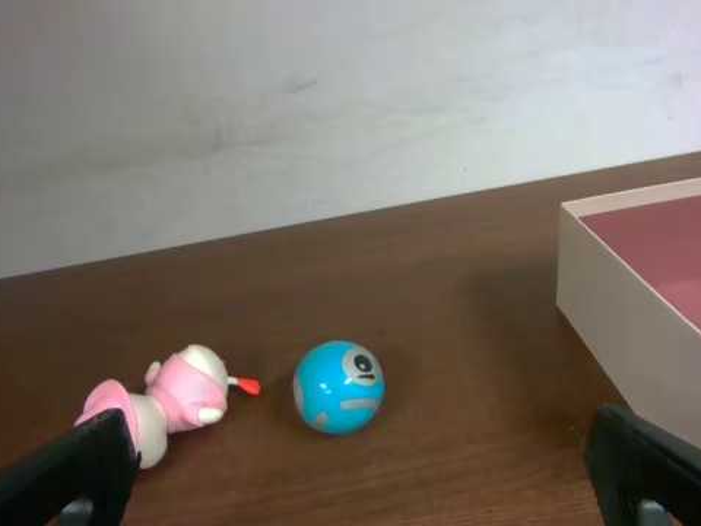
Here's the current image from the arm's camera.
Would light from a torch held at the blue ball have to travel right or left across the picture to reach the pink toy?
left

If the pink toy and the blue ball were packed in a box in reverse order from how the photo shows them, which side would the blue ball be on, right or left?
left

